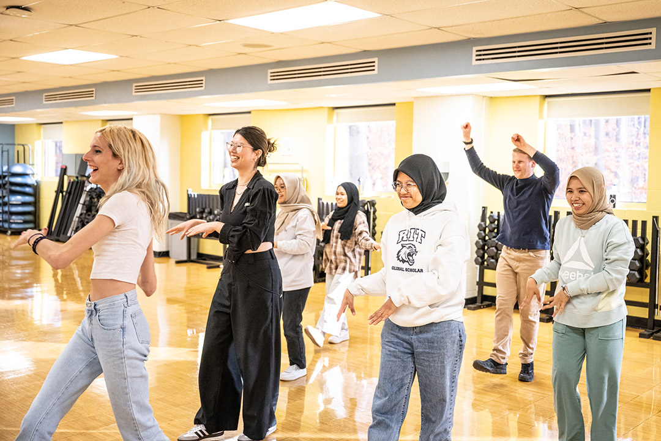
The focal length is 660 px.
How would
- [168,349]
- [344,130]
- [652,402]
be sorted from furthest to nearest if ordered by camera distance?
[344,130] → [168,349] → [652,402]

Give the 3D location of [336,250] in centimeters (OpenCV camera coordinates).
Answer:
(6, 27, 588)

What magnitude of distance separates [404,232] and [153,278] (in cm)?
108

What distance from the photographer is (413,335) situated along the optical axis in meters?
2.74

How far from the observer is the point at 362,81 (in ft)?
22.4

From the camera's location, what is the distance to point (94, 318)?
2.50 m

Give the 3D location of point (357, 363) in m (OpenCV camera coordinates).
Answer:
(0.21, 1.15, 5.31)

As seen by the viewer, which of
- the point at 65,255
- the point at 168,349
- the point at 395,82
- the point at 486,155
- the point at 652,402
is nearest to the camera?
the point at 65,255

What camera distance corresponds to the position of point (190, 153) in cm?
1184

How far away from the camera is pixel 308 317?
7.00 m

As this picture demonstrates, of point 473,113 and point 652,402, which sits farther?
point 473,113

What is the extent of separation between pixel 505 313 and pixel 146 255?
314 centimetres

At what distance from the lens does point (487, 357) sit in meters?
5.57

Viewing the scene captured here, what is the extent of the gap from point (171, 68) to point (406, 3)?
4.23m

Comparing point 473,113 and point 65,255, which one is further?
point 473,113

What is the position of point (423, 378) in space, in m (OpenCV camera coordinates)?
(0.39, 0.66, 2.75)

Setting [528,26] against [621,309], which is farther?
[528,26]

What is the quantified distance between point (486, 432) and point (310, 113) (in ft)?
22.3

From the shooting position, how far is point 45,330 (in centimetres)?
615

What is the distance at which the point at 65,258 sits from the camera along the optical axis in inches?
91.9

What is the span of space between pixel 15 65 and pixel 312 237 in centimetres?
526

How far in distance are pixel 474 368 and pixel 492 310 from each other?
8.78 feet

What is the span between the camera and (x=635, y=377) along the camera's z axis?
5.10 metres
